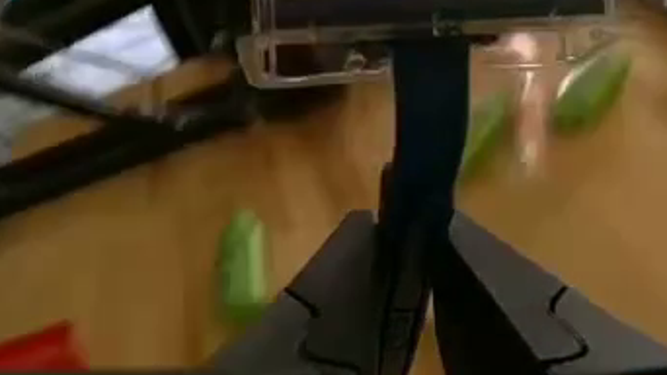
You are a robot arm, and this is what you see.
Input: The blue-handled razor at (430, 28) is how far from the camera (inches)? Roughly is fine. Answer in a sentence.
Output: It's 3 inches away.
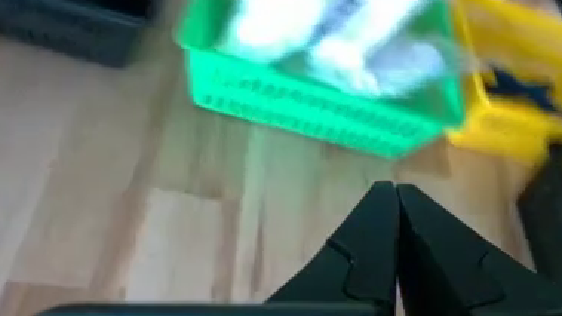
Input: Pixel (423, 79) is how far from the camera (inches)? Roughly is fine. Answer in a sentence.
Output: It's 10 inches away.
